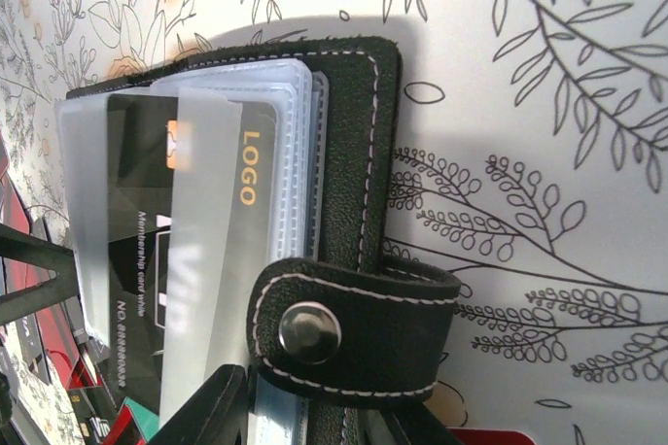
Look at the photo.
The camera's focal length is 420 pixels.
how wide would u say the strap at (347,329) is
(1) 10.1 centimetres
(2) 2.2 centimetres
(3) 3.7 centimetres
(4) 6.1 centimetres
(2) 2.2 centimetres
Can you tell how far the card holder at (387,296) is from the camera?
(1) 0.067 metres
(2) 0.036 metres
(1) 0.067 metres
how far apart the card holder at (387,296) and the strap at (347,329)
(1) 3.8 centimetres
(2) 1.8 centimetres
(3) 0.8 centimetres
(3) 0.8 centimetres
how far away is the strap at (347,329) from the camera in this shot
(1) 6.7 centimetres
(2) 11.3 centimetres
(1) 6.7 centimetres
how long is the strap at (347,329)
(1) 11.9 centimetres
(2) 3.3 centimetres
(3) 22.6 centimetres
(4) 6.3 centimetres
(2) 3.3 centimetres
